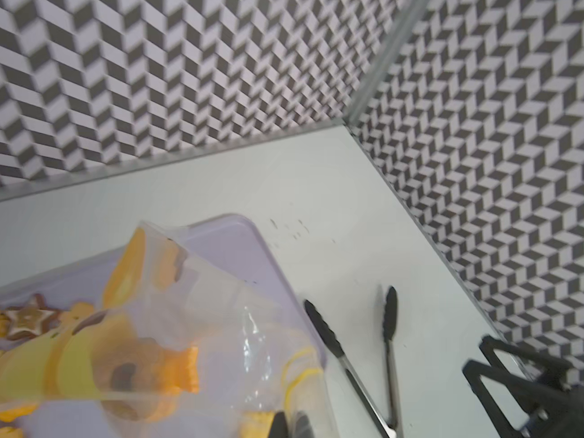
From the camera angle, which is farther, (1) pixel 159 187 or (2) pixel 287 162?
(2) pixel 287 162

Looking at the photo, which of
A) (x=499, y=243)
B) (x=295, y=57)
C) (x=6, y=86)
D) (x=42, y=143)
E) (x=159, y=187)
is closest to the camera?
(x=6, y=86)

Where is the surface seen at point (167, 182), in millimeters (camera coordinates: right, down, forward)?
(-211, -56, 507)

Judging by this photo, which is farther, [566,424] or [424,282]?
[424,282]

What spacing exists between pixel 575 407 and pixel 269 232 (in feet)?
1.35

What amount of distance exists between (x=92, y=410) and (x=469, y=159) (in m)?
0.72

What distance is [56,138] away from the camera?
400mm

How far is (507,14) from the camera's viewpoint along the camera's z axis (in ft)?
1.78

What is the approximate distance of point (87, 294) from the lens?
365mm

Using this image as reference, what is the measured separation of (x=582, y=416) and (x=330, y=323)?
30.0 centimetres

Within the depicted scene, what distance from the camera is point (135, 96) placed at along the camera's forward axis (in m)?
0.43

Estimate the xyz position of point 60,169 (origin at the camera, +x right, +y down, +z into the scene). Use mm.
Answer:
(-344, -67, 434)

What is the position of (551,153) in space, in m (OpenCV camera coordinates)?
(0.421, -0.098, 0.534)

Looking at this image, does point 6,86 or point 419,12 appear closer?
point 6,86

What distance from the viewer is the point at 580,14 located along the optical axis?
0.48 meters

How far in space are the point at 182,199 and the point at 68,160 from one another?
168 millimetres

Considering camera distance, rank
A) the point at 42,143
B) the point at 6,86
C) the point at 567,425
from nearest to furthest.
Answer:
the point at 567,425, the point at 6,86, the point at 42,143

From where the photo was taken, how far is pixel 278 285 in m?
0.48

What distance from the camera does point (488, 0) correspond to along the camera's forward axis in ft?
1.82

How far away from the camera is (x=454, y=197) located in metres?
0.67

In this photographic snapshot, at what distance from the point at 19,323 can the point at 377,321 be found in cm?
50.6

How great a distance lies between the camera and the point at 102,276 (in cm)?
38.3

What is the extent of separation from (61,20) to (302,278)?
0.43m
